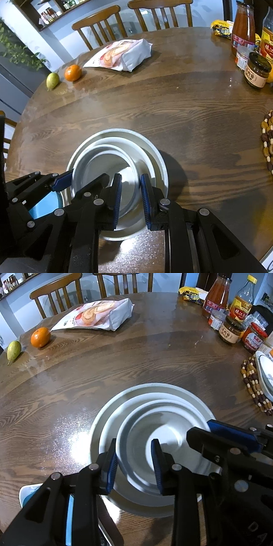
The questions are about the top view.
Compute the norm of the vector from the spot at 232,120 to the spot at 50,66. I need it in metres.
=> 1.649 m.
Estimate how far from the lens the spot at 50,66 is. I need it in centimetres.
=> 108.2 cm.
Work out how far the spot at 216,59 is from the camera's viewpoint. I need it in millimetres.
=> 251 mm.
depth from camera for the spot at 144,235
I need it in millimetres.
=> 152 mm.
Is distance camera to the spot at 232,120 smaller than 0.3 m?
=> Yes.
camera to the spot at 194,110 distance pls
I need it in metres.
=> 0.213 m.
